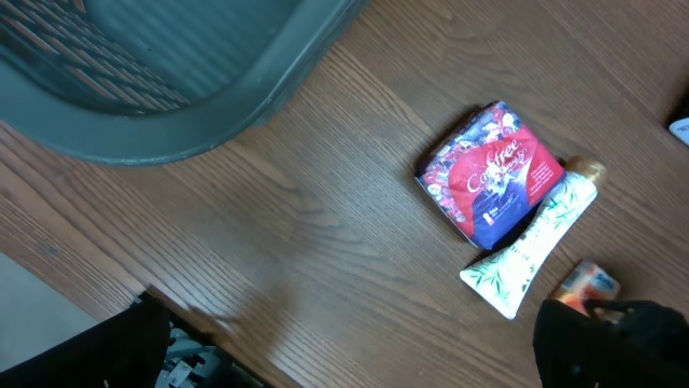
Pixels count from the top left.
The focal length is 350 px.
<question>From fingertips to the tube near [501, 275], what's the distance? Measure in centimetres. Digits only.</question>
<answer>36.0</answer>
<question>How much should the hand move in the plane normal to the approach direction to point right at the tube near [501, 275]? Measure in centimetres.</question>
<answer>right 17.8, down 18.8</answer>
